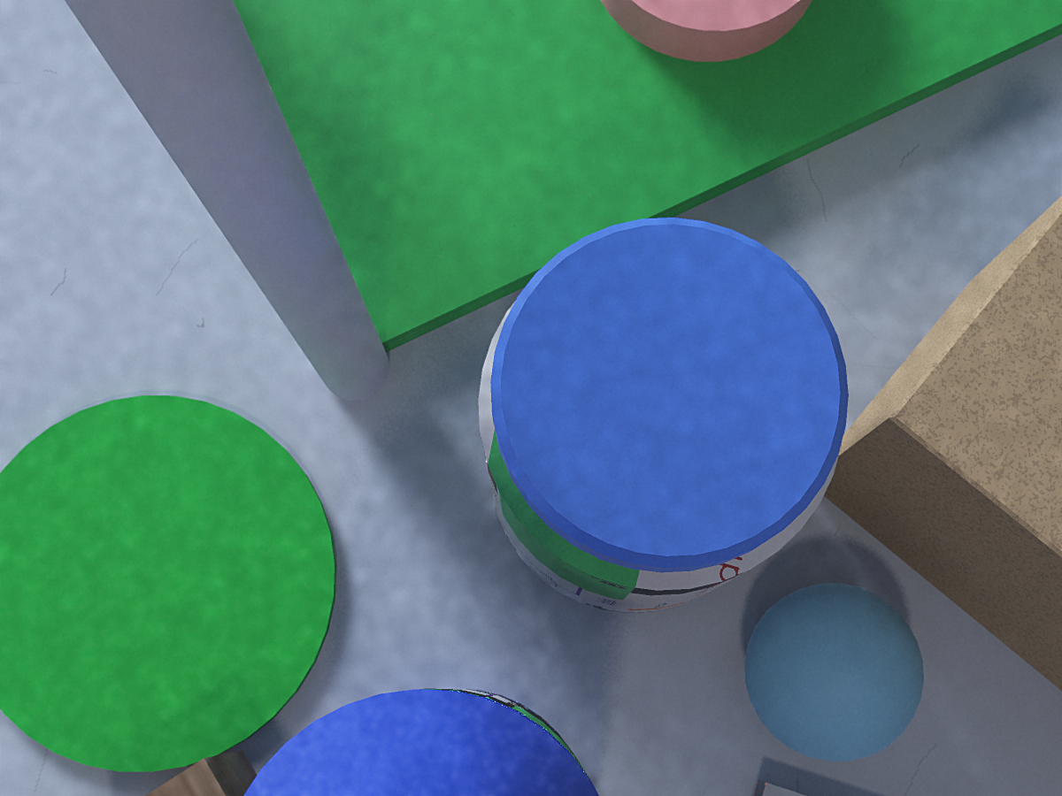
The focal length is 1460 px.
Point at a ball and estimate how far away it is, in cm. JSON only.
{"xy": [834, 672], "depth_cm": 33.5}
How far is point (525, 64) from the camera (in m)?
0.398
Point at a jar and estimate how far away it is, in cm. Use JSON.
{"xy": [660, 413], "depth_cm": 27.5}
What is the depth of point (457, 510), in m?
0.385
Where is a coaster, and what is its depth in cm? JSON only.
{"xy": [157, 583], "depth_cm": 37.7}
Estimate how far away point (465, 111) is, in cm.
39.5
